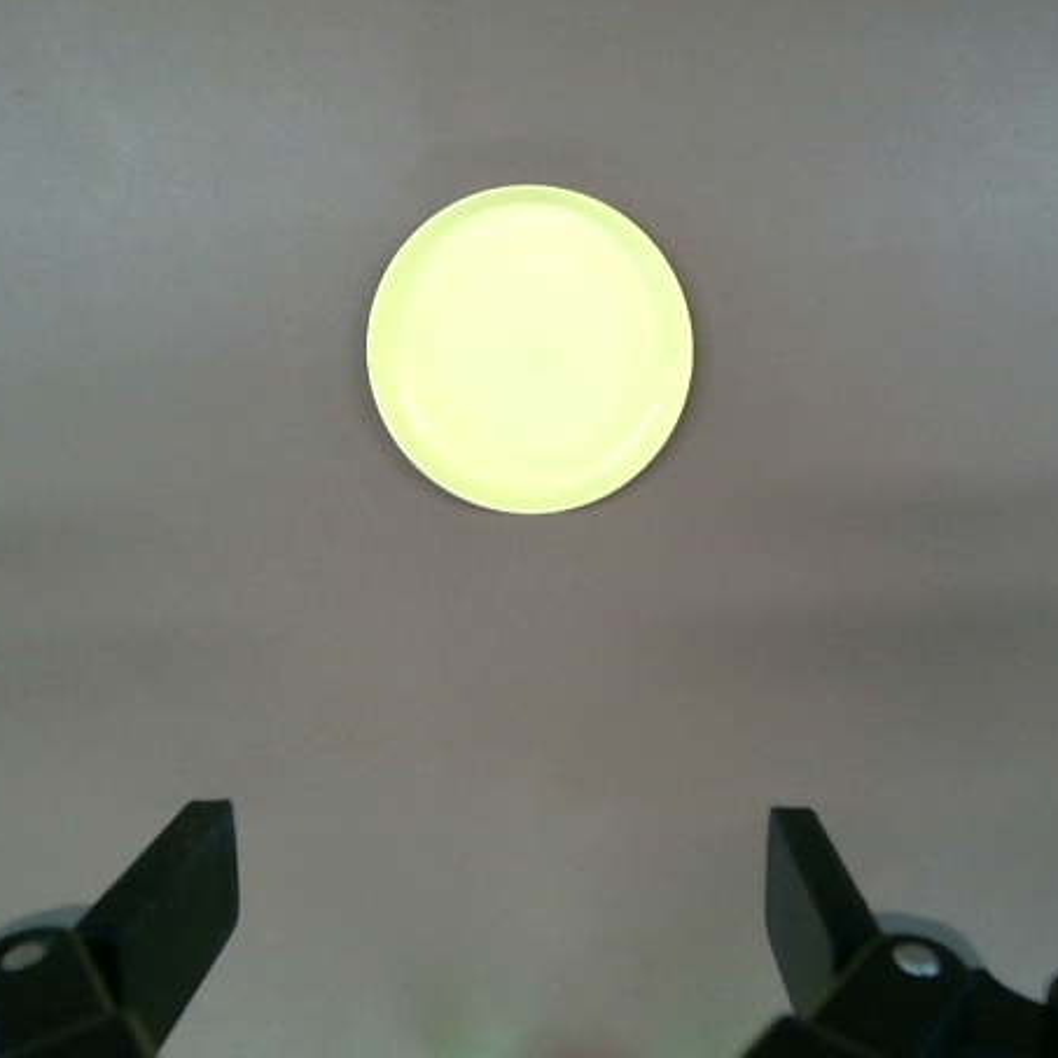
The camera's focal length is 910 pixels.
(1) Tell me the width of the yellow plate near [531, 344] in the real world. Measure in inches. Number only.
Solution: 7.3
